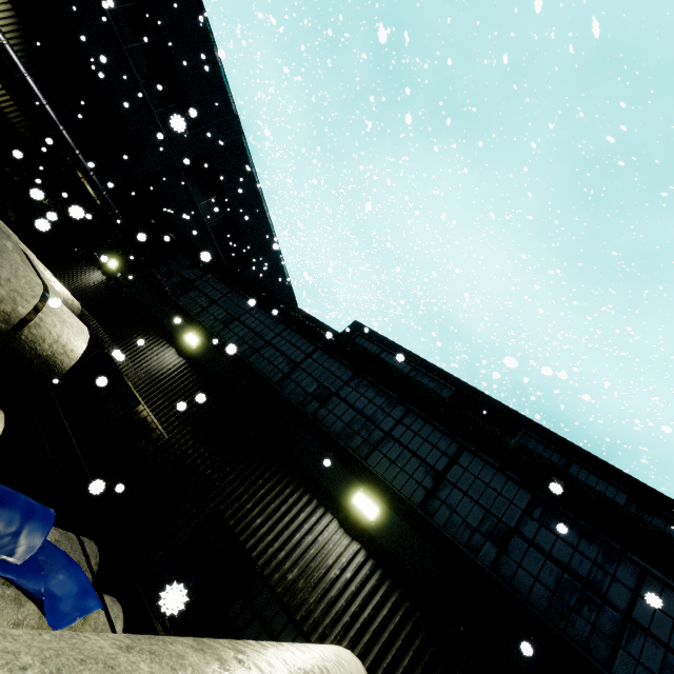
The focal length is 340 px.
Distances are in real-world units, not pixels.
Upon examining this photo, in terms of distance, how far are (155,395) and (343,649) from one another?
6.15m

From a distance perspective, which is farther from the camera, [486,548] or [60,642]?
[486,548]

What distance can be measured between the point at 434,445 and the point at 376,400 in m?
1.44

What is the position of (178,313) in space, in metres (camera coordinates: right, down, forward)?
(-4.55, -0.68, 9.67)

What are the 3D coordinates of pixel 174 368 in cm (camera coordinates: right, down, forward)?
(-401, 77, 830)

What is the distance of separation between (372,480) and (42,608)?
436 centimetres

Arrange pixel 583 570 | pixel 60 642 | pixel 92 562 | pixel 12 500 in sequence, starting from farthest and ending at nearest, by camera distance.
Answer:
pixel 92 562 > pixel 583 570 > pixel 12 500 > pixel 60 642

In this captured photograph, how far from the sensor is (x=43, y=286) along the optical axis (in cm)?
618

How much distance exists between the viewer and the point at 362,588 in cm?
481

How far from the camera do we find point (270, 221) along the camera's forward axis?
886 inches

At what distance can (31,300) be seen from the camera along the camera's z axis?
5.75 meters

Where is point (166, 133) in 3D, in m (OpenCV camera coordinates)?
(-8.28, -9.92, 16.41)

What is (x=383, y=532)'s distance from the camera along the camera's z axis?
17.2 feet

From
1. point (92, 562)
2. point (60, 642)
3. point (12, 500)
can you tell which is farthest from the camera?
point (92, 562)

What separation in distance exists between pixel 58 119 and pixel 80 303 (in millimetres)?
7586

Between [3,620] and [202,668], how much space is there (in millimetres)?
3981

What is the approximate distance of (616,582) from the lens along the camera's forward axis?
455 cm

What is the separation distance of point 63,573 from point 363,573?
12.7 ft

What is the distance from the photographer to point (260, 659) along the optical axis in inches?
63.7

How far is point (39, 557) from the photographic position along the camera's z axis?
160 inches

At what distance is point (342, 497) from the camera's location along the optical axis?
18.6ft

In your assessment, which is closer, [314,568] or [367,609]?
[367,609]

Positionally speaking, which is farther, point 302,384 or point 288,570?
point 302,384
